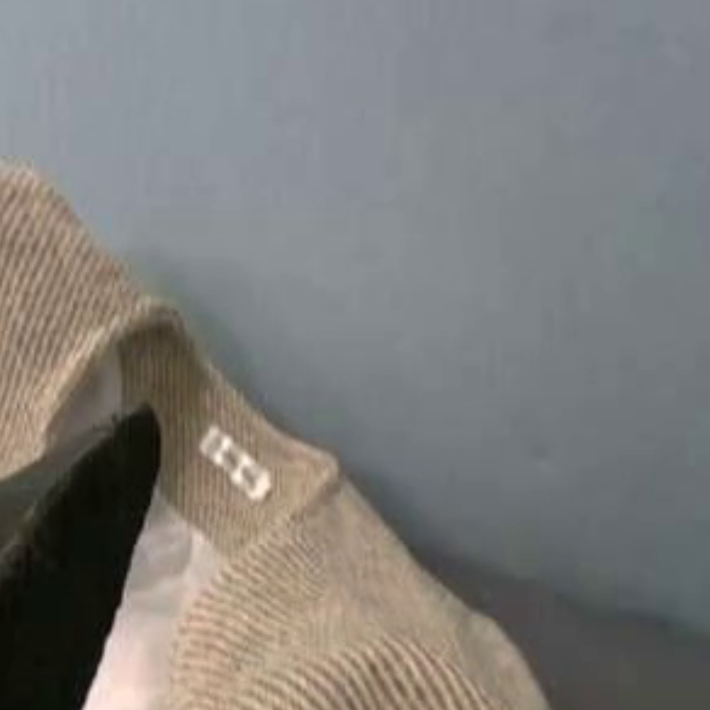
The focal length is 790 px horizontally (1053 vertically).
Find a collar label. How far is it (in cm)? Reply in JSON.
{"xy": [237, 468], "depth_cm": 50.4}
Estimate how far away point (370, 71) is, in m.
0.443
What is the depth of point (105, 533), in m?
0.108
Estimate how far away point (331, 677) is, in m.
0.275
